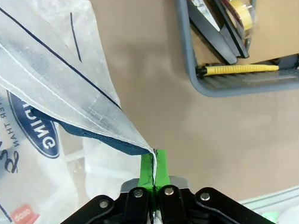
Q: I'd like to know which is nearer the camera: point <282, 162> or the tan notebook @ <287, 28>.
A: The tan notebook @ <287, 28>.
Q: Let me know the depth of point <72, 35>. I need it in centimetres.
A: 30.6 cm.
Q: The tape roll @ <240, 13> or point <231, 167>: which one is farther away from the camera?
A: Point <231, 167>.
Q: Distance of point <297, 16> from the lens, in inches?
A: 10.0 in.
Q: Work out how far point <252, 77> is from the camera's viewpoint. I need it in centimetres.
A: 25.6 cm.
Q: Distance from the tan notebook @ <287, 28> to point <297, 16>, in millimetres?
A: 28 mm.
